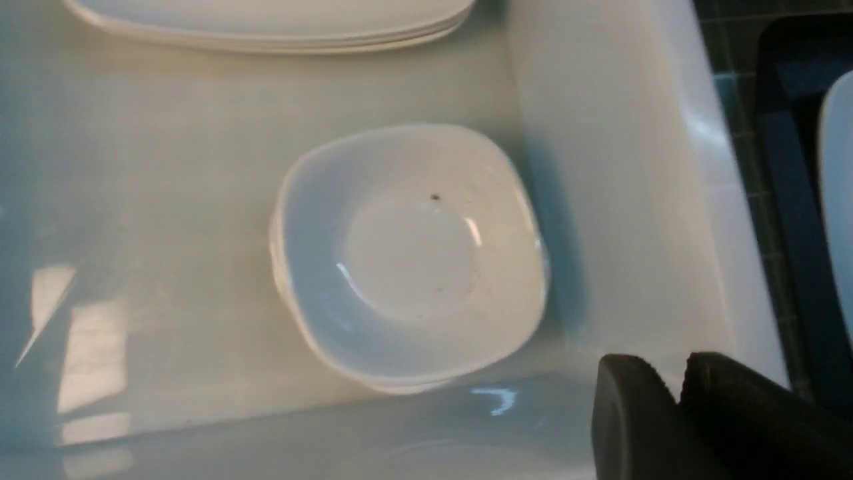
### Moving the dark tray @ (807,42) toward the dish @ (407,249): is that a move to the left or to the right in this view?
left

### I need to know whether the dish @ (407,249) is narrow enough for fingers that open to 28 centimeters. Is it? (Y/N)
Y

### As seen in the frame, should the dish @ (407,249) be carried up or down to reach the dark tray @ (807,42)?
up

